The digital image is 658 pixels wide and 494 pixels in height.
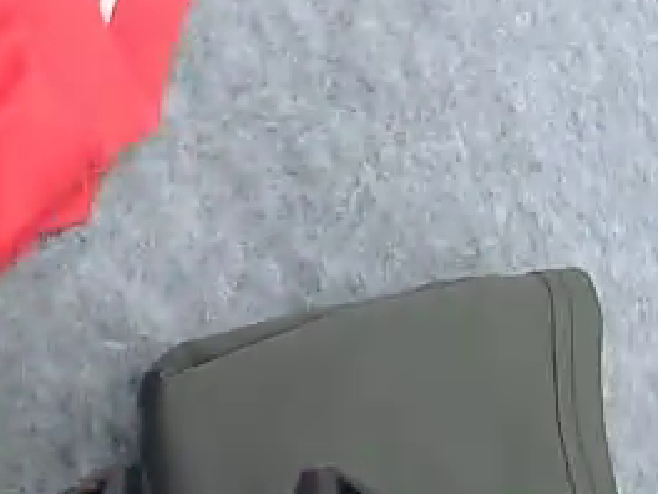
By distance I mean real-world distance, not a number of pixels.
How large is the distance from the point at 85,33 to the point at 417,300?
13.3 cm

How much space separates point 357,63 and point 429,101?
37mm

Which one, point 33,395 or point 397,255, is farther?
point 397,255

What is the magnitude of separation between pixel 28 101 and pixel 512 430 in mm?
181

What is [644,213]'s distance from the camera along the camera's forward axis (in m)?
0.49

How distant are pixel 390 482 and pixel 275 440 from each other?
0.04m

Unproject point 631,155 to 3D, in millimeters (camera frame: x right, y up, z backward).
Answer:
(129, 38, -496)

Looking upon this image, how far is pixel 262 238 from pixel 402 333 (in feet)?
0.16

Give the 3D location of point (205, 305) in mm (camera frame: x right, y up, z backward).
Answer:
(-33, -16, -303)

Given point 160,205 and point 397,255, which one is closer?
point 160,205

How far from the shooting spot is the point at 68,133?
0.827ft

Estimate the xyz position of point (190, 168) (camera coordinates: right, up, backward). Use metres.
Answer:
(-0.038, 0.022, -0.310)

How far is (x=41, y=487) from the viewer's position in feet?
0.83

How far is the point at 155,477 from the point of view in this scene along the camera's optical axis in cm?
26.3

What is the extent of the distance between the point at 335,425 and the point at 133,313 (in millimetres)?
62

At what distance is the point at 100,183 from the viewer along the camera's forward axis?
0.28m

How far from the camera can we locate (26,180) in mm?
246

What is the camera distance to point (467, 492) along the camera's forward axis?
0.33 m

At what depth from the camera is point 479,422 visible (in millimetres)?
339

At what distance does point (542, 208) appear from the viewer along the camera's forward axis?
0.44 m
